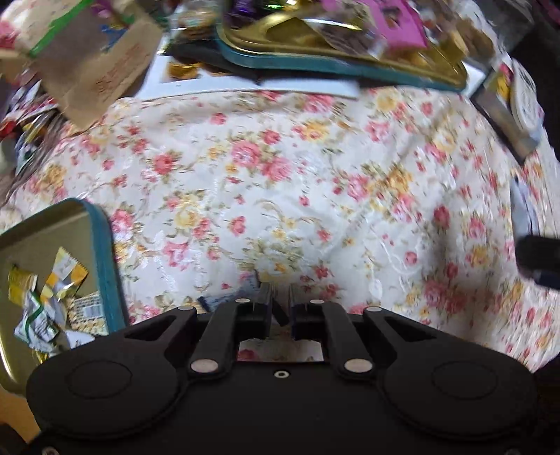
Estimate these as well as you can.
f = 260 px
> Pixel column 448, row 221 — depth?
~8.7 inches
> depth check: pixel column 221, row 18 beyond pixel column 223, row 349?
Yes
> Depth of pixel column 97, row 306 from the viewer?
~7.1 inches
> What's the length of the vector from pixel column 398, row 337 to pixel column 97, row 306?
~9.1 inches
